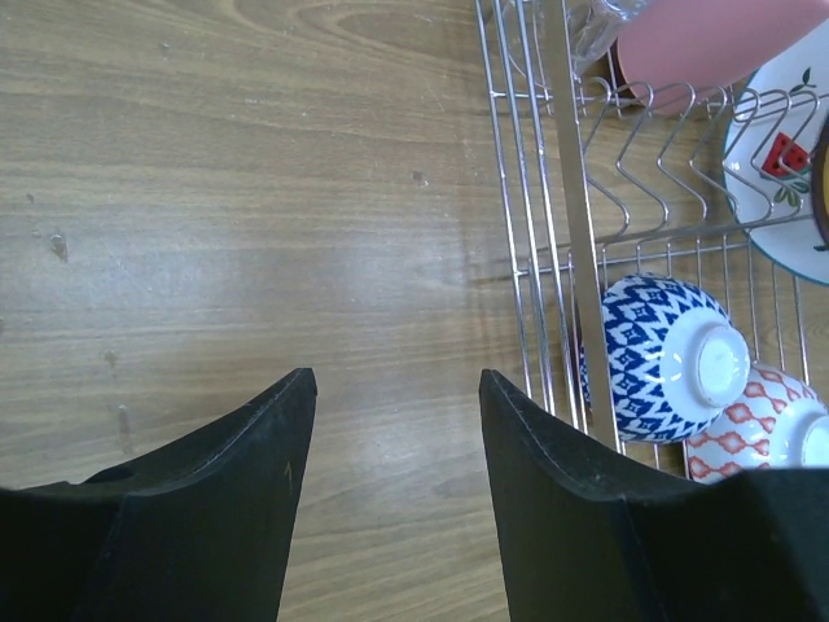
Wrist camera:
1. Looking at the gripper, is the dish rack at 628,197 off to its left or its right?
Right!
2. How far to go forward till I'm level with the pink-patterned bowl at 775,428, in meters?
0.075 meters in the pointing direction.
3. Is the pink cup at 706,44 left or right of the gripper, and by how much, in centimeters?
About 17.6 centimeters right, I think.
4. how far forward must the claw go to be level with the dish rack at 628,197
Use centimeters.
23.0 centimeters more.
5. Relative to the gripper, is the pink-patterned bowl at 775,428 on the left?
no
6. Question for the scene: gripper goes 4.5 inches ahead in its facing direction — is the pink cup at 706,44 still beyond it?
yes
